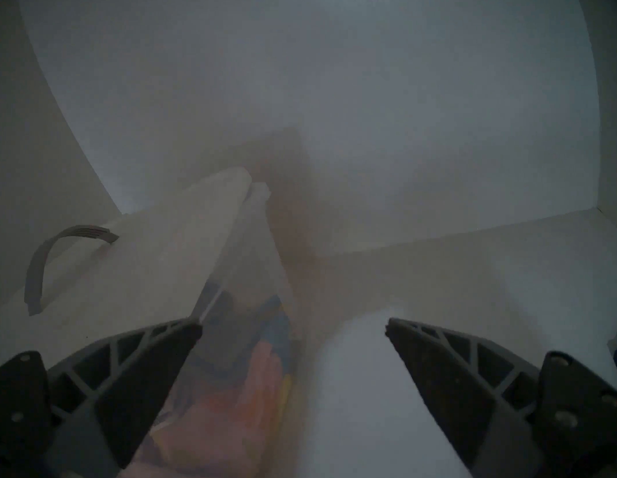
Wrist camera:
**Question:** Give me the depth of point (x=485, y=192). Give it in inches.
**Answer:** The depth is 17.7 inches.

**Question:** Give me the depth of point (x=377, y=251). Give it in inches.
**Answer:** The depth is 21.3 inches.

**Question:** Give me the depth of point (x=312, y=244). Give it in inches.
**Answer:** The depth is 22.6 inches.

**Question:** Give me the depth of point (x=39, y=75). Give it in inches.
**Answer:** The depth is 18.4 inches.

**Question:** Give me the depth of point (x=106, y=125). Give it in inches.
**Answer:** The depth is 20.5 inches.

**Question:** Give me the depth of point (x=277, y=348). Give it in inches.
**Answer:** The depth is 12.8 inches.

